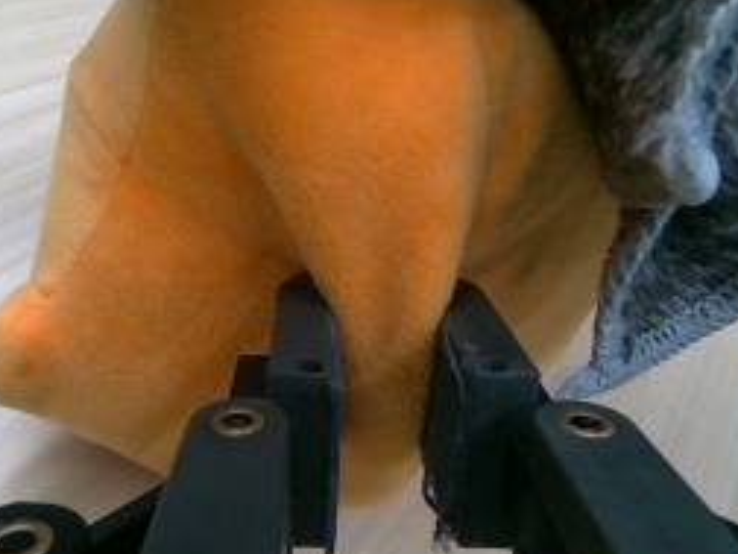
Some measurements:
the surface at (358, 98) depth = 8 centimeters
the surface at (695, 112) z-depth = 9 centimeters
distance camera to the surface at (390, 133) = 8 centimeters
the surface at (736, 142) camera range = 9 centimeters
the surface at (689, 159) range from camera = 9 centimeters
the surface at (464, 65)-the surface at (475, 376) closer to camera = The surface at (475, 376)
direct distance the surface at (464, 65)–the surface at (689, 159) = 3 centimeters
